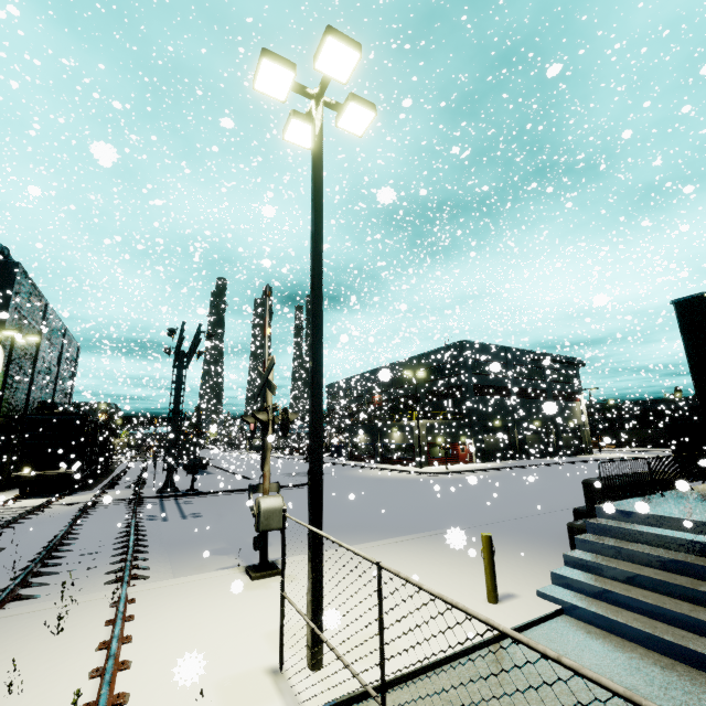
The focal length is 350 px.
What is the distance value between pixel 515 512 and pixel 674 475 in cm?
682

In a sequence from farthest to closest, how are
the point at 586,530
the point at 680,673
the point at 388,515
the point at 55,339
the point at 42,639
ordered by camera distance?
1. the point at 55,339
2. the point at 388,515
3. the point at 586,530
4. the point at 42,639
5. the point at 680,673

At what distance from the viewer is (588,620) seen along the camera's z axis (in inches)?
237

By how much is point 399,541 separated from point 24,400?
107 ft

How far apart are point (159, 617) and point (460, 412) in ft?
135

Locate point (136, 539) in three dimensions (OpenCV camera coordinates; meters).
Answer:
(-7.10, 6.12, 11.56)

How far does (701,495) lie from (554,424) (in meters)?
45.1

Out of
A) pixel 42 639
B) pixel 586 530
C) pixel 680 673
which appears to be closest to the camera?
pixel 680 673

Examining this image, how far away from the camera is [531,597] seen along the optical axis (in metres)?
6.80

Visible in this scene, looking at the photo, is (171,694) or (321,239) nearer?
(171,694)

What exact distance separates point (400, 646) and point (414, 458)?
34504 mm

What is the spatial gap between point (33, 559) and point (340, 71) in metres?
14.3

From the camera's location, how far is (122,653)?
5238mm

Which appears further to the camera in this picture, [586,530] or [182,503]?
[182,503]

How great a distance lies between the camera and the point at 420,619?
6051mm

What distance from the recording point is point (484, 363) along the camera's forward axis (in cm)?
4591

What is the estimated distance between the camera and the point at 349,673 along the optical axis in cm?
469

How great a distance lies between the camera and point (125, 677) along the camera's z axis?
185 inches

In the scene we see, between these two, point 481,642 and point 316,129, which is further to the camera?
point 316,129

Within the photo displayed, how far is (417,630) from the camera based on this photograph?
18.7ft

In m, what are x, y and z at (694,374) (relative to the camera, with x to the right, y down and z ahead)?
(8.61, 0.54, 8.91)

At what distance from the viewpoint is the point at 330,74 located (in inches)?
260

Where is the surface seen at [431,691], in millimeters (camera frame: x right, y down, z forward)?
(1008, 4321, 4512)
